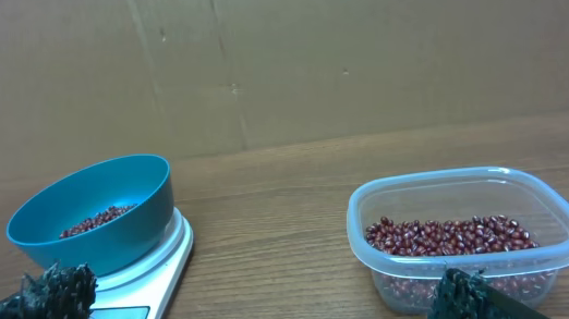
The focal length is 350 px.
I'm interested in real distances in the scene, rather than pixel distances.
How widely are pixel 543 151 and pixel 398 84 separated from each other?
21.7 centimetres

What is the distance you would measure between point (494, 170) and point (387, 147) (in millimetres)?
245

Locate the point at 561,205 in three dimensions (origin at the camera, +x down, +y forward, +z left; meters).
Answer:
(0.034, 0.268, -0.204)

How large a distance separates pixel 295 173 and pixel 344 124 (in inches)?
5.60

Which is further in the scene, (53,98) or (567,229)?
(53,98)

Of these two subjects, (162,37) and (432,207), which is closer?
(432,207)

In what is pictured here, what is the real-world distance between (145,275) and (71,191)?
159mm

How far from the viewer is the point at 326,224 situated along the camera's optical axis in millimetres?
418

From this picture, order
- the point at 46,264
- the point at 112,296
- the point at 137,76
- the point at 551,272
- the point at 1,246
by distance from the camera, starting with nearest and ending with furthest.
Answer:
the point at 551,272 → the point at 46,264 → the point at 112,296 → the point at 1,246 → the point at 137,76

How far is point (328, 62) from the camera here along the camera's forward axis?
0.575 metres

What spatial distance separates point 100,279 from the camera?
0.335 meters

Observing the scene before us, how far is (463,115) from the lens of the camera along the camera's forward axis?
23.20 inches

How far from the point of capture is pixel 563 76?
54.8 centimetres

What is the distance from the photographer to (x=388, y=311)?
0.298 metres

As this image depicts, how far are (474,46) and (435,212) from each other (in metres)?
0.330

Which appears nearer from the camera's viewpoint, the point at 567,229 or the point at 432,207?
the point at 567,229

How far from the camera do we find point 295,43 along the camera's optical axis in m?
0.566

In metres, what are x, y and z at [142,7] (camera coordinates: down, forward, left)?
(-0.250, 0.562, 0.233)

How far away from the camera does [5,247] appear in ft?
1.638

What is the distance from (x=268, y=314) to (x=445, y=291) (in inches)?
9.92

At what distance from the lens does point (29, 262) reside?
1.488 feet

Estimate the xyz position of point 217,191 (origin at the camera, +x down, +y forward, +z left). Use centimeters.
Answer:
(4.8, 53.5, 10.3)

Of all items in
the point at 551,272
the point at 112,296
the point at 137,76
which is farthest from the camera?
the point at 137,76
